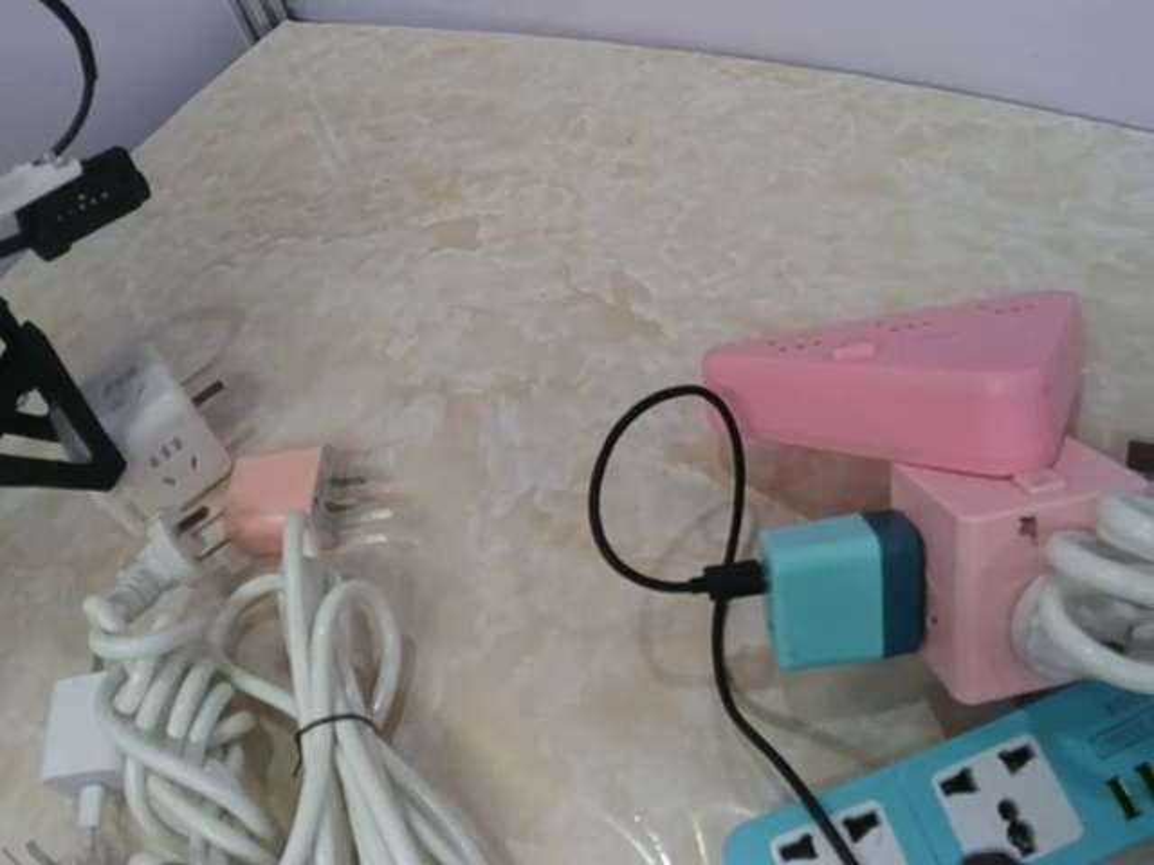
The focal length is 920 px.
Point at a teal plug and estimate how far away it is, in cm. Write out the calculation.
Pixel: (842, 575)
Opposite edges: (766, 599), (924, 580)
Span in the image = √((924 - 766)² + (599 - 580)²) = 159 px
Physical span ≈ 4.7 cm
Distance from the camera = focal length × physical span / span in the image = 920 × 4.7 / 159 = 27.2 cm
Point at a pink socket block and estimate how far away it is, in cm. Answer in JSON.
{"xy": [983, 527], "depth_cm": 22.9}
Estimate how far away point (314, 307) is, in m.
0.48
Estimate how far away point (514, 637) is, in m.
0.34
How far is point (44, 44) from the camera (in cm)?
59.1
